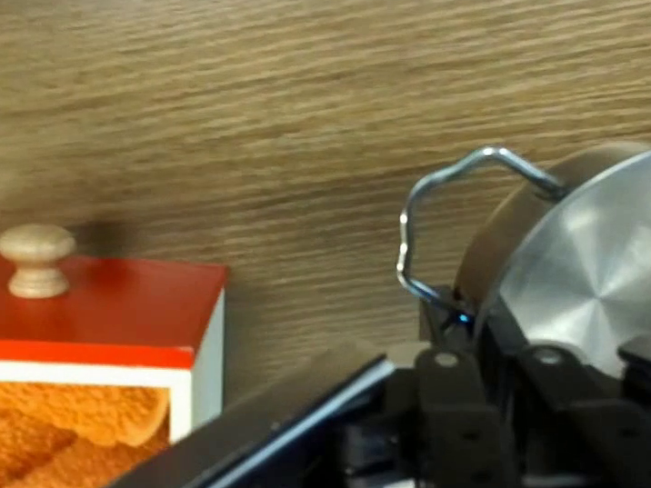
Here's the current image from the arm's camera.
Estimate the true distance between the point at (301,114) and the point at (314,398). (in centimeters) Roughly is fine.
17 centimeters or so.
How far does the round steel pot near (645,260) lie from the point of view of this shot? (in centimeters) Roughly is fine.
Maybe 17 centimeters.
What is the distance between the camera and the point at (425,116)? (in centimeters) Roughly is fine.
The depth is 26 centimeters.
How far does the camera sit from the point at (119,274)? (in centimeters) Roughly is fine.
That's 26 centimeters.
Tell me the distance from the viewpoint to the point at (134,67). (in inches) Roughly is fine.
About 10 inches.
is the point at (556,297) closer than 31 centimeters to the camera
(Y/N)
Y.
